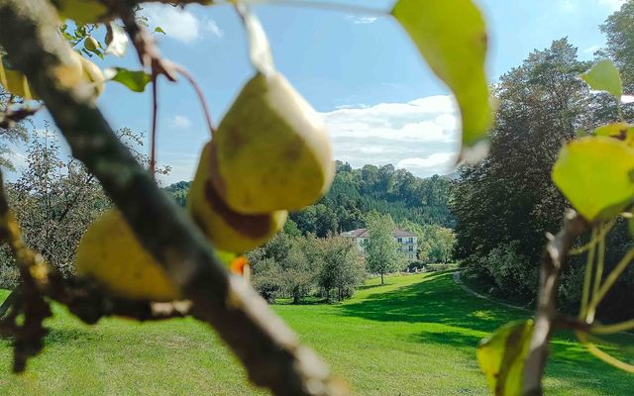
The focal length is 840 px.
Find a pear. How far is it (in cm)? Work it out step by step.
Position in the image: (131, 262)
Endpoints: (77, 248), (246, 274)
Size in pixels = √((246 - 77)² + (274 - 248)²) = 171 px
True size ≈ 8.9 cm
Distance = focal length × true size / size in pixels = 840 × 8.9 / 171 = 43.7 cm
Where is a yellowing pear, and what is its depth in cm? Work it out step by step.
Position in the image: (271, 149)
Endpoints: (270, 212), (271, 74)
Size in pixels = √((271 - 270)² + (212 - 74)²) = 138 px
True size ≈ 7.2 cm
Distance = focal length × true size / size in pixels = 840 × 7.2 / 138 = 43.8 cm
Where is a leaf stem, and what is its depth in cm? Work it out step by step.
Position in the image: (154, 124)
Endpoints: (153, 176), (155, 72)
Size in pixels = √((155 - 153)² + (176 - 72)²) = 104 px
True size ≈ 5.5 cm
Distance = focal length × true size / size in pixels = 840 × 5.5 / 104 = 44.4 cm
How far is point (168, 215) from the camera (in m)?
0.422
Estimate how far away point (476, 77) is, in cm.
42.7
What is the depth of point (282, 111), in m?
0.435
